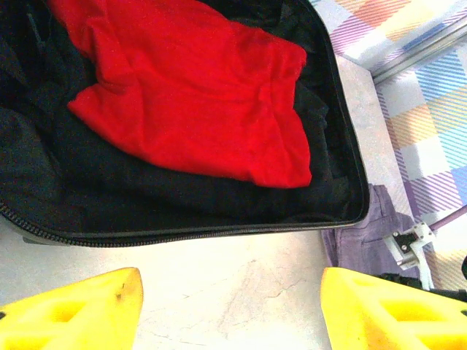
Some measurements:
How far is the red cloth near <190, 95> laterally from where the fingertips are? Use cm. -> left: 3.8 cm
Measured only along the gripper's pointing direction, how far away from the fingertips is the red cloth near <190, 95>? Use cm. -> 21.7 cm
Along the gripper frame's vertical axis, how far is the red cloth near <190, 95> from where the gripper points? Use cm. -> up: 2.1 cm
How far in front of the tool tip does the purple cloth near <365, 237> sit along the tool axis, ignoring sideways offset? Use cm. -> 30.4 cm
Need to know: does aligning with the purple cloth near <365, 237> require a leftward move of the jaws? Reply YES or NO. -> NO
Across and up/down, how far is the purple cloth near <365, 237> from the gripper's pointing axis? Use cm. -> right: 22.1 cm, down: 22.1 cm
